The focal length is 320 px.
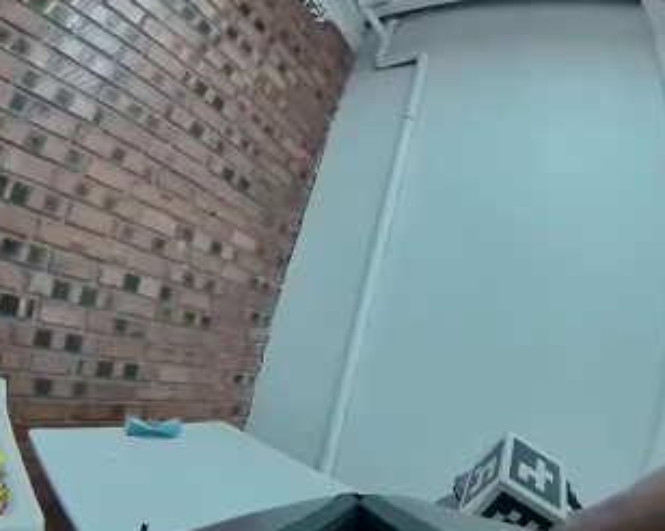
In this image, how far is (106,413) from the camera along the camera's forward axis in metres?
0.762

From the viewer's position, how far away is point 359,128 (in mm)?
1403

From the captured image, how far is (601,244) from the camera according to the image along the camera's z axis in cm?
76.5

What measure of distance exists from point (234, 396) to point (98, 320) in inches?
22.92

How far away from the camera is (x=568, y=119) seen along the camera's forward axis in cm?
93.5

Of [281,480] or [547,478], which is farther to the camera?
[281,480]

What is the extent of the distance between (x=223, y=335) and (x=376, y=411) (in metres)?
0.588

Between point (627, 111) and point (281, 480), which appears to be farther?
point (627, 111)

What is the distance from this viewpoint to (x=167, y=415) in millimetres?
921

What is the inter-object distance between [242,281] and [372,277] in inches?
18.11

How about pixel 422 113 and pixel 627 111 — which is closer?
pixel 627 111

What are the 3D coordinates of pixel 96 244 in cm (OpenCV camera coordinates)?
(-59.7, -7.5, 75.6)

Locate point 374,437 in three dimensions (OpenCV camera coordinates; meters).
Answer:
(0.128, 0.532, 0.913)

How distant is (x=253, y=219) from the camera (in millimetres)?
1183

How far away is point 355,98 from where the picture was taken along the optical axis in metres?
1.486

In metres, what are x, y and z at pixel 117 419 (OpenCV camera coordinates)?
(-0.634, 0.413, 0.787)

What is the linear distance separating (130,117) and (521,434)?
1342mm

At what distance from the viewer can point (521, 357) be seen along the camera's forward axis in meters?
0.783

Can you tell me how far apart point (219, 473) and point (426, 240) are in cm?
90.5

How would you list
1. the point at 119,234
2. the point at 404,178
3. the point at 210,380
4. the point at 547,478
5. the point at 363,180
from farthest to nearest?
1. the point at 363,180
2. the point at 404,178
3. the point at 210,380
4. the point at 119,234
5. the point at 547,478

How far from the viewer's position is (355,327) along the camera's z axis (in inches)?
42.08

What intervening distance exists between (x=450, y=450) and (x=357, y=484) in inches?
13.05

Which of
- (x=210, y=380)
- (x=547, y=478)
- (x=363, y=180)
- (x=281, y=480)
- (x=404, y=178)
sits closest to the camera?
(x=547, y=478)
